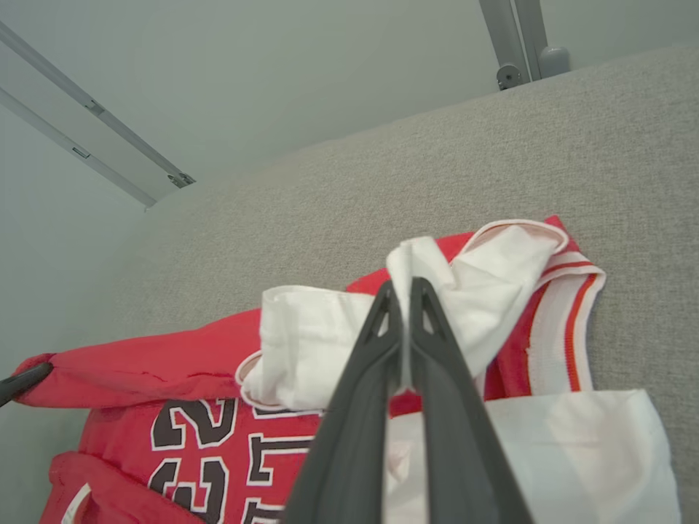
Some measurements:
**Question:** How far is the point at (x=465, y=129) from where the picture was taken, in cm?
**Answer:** 28.5 centimeters

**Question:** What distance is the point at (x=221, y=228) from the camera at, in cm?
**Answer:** 41.2 centimeters

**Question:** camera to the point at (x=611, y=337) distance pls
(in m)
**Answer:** 0.140 meters

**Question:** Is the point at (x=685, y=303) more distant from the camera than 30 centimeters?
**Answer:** No

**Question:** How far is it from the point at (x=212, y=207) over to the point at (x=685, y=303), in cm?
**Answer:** 46.3 centimeters

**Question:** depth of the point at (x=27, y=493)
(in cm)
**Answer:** 38.1 centimeters

